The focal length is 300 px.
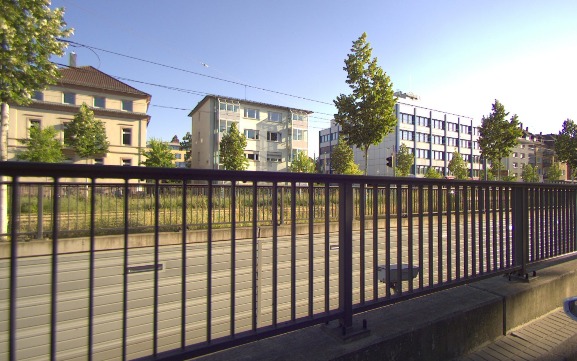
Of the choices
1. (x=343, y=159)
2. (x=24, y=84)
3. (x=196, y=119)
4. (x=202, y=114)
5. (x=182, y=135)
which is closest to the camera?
(x=24, y=84)

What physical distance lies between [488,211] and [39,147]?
113 feet

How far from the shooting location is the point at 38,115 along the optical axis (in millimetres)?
31839

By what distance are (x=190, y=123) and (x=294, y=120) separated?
18435 millimetres

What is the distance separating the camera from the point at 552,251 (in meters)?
3.65

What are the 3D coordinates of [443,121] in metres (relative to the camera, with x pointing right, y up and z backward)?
(34.54, 13.31, -66.80)

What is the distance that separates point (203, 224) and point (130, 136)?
112 ft

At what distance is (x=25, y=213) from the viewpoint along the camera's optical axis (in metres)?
12.3

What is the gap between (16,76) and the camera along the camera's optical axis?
6.04 m

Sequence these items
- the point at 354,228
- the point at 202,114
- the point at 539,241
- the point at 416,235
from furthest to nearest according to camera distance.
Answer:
the point at 202,114
the point at 416,235
the point at 354,228
the point at 539,241

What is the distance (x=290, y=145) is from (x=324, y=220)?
38.1 m

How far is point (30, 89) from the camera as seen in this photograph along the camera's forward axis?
6.22m

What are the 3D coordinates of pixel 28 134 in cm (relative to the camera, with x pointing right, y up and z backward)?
(-2795, 492, -3155)

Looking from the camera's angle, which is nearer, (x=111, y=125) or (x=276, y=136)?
(x=111, y=125)

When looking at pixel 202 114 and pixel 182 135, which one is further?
pixel 182 135

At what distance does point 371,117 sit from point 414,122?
58093 mm

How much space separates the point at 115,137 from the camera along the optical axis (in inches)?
1394

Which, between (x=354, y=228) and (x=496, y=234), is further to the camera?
(x=354, y=228)

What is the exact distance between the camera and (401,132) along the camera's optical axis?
60242 millimetres

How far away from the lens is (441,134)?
67148mm

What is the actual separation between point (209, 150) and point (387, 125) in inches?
1331

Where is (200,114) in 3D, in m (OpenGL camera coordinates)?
(-13.57, 9.87, -44.55)

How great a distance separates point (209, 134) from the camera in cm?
4097
